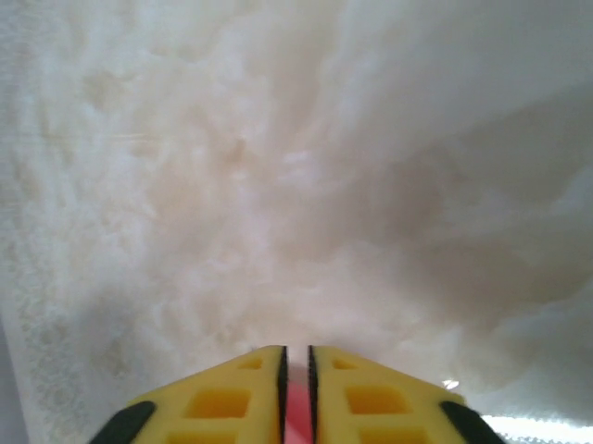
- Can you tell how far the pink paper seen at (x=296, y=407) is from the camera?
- 5.9 inches
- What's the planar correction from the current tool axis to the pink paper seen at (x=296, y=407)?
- left 0.0 inches and down 2.4 inches
